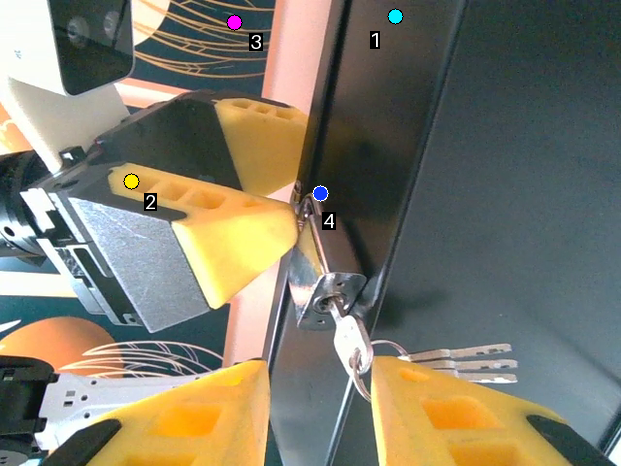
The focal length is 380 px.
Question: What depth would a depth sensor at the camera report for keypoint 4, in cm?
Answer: About 15 centimetres.

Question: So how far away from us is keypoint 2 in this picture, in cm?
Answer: About 13 centimetres.

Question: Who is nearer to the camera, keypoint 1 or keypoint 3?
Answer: Keypoint 1.

